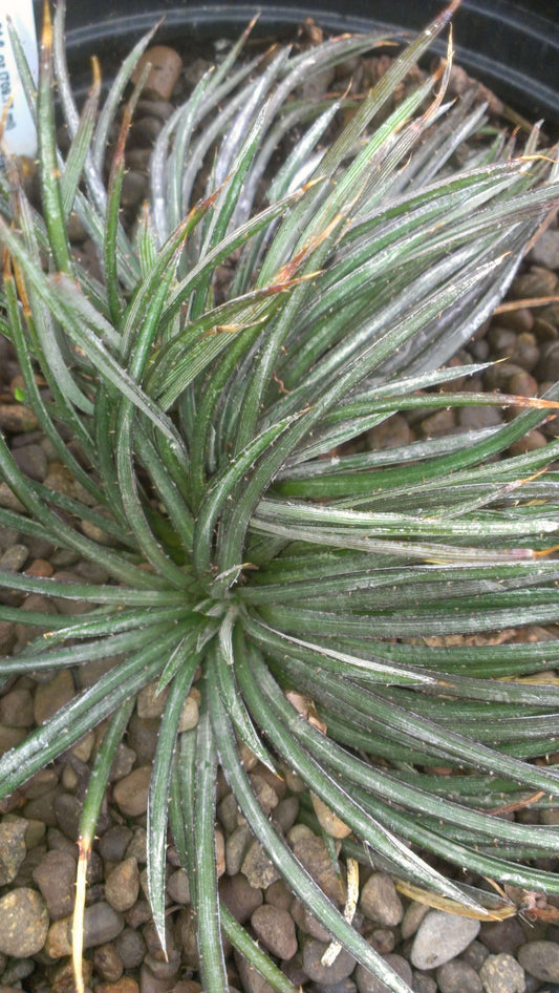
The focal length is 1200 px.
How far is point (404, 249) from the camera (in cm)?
23.8
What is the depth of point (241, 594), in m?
0.253
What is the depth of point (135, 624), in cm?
24.4
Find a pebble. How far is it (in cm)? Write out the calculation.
Pixel: (442, 938)
Edges: (411, 959), (478, 921)
Size in pixels = sqrt((478 - 411)^2 + (959 - 921)^2) = 77 px
Real size: about 1.6 cm
Depth = focal length * real size / size in pixels = 1200 * 1.6 / 77 = 24.9 cm
